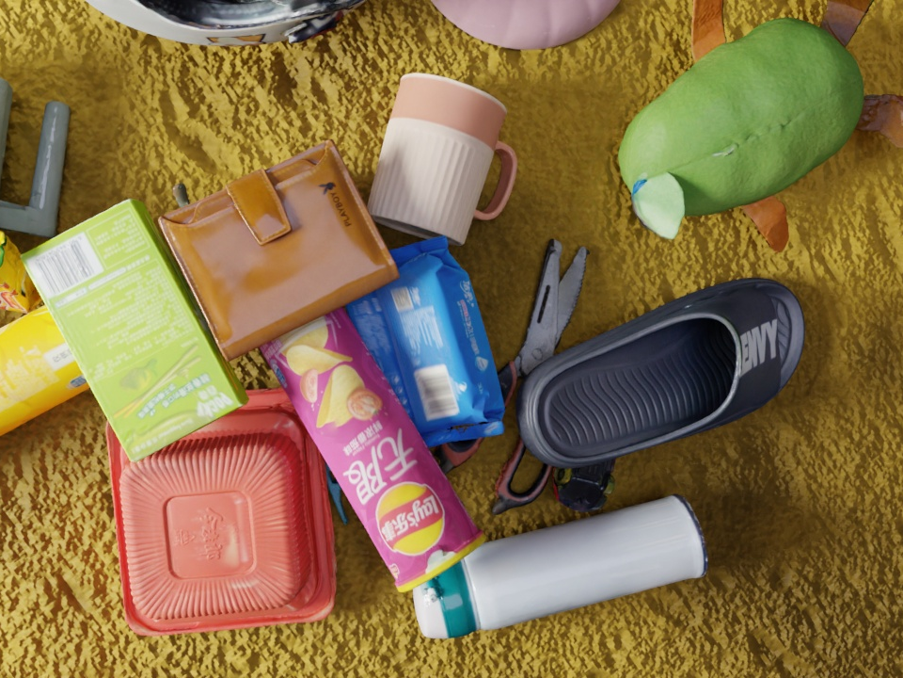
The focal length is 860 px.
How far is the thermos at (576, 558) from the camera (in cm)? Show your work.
Edges: (413, 605), (701, 532)
Real size across the view ≈ 23.2 cm
Apparent size = √((701 − 413)² + (605 − 532)²) = 297 px
Distance = focal length × real size / apparent size = 860 × 23.2 / 297 = 67.2 cm
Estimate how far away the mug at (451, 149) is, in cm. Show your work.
Edges: (464, 83), (425, 238)
Real size across the view ≈ 12.1 cm
Apparent size = √((464 − 425)² + (238 − 83)²) = 160 px
Distance = focal length × real size / apparent size = 860 × 12.1 / 160 = 65.0 cm
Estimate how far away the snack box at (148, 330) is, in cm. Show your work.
Edges: (77, 224), (190, 433)
Real size across the view ≈ 15.9 cm
Apparent size = √((190 − 77)² + (433 − 224)²) = 238 px
Distance = focal length × real size / apparent size = 860 × 15.9 / 238 = 57.5 cm
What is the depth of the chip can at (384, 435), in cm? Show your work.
Edges: (303, 327), (443, 572)
Real size across the view ≈ 20.1 cm
Apparent size = √((443 − 303)² + (572 − 327)²) = 282 px
Distance = focal length × real size / apparent size = 860 × 20.1 / 282 = 61.3 cm
